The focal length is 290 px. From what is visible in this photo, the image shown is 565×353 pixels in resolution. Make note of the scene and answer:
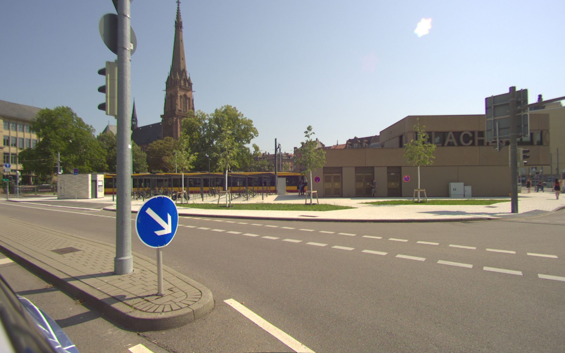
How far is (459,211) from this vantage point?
565 inches

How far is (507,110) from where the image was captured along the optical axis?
49.4ft

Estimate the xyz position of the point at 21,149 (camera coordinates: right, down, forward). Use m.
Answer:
(-60.86, -5.89, 69.60)

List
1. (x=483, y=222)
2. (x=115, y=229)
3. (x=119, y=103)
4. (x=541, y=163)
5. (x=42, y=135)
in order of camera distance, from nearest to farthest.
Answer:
(x=119, y=103) → (x=115, y=229) → (x=483, y=222) → (x=541, y=163) → (x=42, y=135)

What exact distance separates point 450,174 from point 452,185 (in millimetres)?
1101

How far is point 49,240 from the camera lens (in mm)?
6981

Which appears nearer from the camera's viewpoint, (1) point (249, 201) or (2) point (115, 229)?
(2) point (115, 229)

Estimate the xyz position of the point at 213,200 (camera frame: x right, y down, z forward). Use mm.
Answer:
(-6636, 2481, 30104)

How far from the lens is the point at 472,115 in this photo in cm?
2735

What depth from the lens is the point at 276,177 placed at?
37554 millimetres

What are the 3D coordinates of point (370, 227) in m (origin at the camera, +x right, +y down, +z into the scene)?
(3.11, 1.69, 9.83)

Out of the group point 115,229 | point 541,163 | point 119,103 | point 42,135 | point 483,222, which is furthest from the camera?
point 42,135

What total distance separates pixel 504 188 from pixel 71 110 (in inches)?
3516

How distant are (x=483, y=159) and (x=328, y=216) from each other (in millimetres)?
22427

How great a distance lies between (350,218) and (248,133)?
205 feet

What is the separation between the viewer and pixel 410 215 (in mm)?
13089

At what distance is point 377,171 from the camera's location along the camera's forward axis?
27.6 meters

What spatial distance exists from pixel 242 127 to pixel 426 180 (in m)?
55.4

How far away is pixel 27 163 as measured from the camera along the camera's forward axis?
68220mm

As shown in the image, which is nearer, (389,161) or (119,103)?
(119,103)

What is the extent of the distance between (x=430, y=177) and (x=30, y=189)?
277 feet

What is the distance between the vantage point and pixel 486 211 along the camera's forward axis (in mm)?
14850

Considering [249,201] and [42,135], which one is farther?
[42,135]
